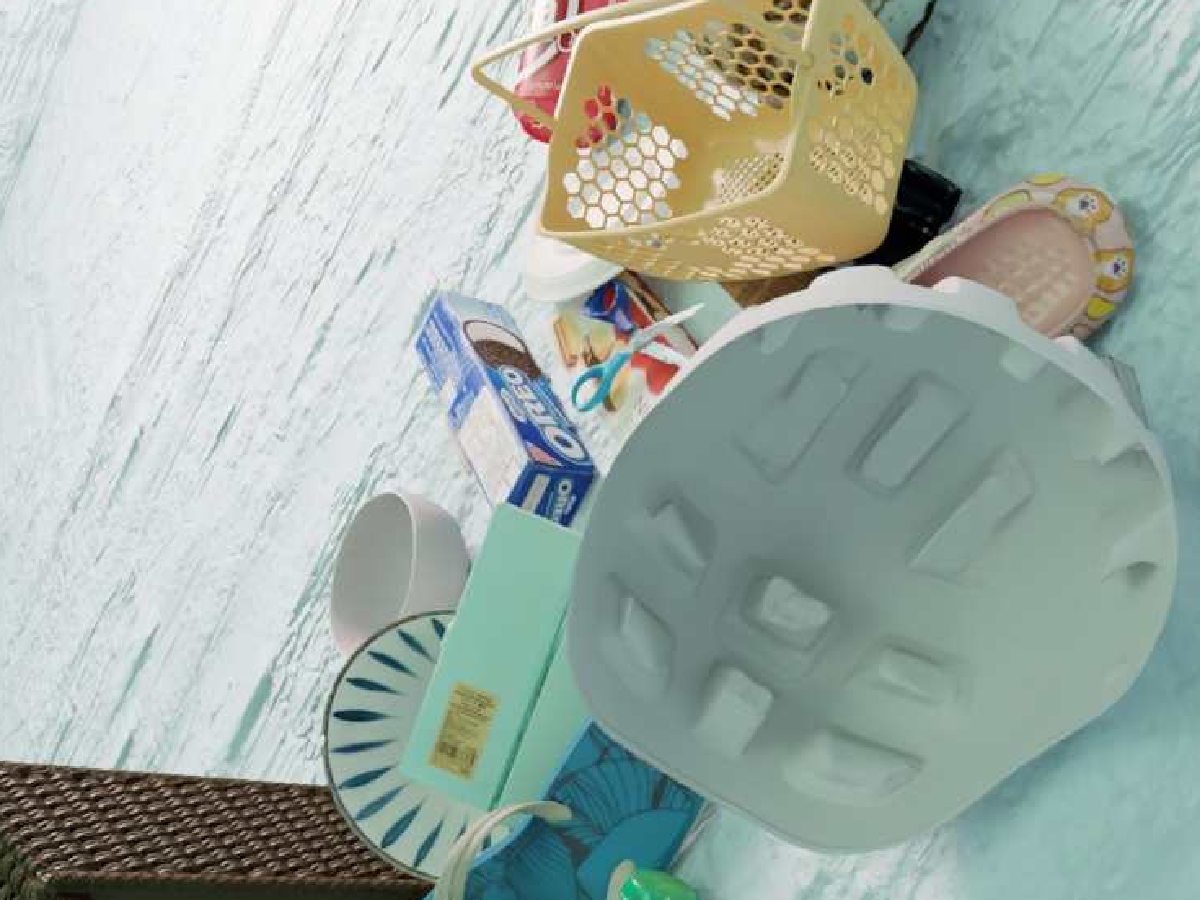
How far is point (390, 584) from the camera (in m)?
1.086
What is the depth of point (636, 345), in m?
0.913
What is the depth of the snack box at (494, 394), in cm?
107.6
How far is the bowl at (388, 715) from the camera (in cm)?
97.2
